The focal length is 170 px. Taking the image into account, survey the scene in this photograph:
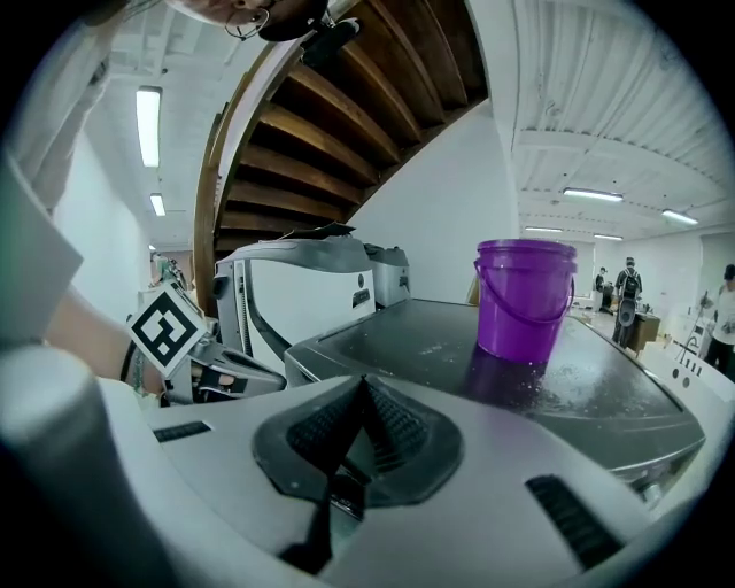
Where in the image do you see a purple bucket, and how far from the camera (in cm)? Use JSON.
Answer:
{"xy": [525, 298], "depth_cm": 18.1}

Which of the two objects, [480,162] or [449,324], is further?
[480,162]

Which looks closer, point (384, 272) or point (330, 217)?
point (384, 272)

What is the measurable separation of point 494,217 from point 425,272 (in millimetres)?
763

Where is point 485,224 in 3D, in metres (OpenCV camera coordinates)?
(0.954, -0.549, 1.218)

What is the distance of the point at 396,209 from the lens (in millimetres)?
1526

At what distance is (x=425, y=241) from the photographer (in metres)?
1.480

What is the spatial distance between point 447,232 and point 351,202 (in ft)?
3.170

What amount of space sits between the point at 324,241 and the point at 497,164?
1.576 metres

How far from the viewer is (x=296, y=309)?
48.3cm

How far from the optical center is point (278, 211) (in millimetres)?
1319

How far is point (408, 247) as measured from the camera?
1.565 m

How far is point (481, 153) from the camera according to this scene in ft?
3.493

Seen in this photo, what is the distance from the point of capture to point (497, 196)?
1113mm

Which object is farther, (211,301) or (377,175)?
(377,175)

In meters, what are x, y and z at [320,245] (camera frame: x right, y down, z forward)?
(-0.151, -0.143, 0.516)

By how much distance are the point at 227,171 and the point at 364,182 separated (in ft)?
3.715

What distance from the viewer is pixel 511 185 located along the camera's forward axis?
1.040 meters
